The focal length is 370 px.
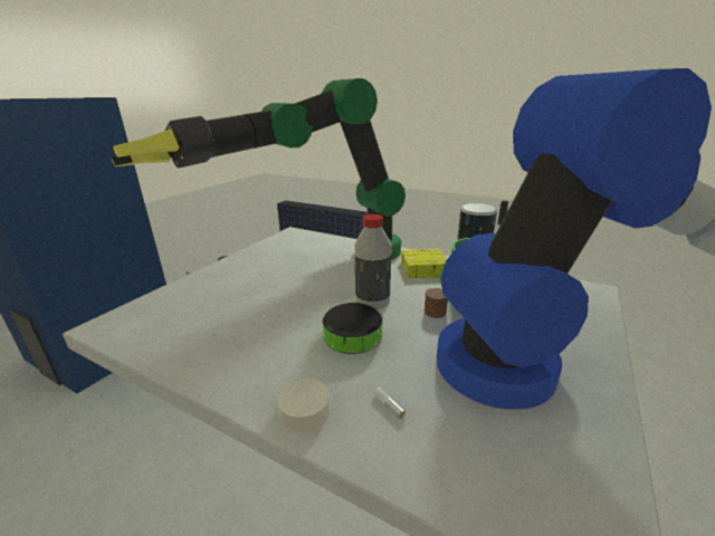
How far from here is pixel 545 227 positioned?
14.11 inches

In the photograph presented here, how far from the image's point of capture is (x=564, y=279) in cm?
35.3

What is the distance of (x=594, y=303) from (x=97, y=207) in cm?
188.5

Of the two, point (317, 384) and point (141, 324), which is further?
point (141, 324)

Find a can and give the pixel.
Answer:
(352,327)

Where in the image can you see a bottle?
[372, 264]

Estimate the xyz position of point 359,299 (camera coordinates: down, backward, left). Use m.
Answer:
(0.052, -0.604, -0.003)

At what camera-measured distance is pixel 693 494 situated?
1.25 metres

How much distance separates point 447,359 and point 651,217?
0.959ft

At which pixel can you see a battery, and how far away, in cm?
(389, 402), 40.6 cm

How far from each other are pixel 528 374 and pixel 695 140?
0.872 ft

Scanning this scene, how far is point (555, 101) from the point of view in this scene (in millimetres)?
354

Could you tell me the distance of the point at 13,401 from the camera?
1682 millimetres

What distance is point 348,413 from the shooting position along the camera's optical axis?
0.41 metres

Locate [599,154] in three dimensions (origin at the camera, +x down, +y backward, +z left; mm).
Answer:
(-94, -304, -200)

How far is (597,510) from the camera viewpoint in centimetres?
30.7

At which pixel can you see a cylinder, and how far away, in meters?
(435, 303), 0.563 meters

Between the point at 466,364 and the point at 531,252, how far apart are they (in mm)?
146

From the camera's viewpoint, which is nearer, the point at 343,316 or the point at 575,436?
the point at 575,436

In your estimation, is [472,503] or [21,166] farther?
[21,166]

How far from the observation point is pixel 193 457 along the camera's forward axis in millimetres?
1406
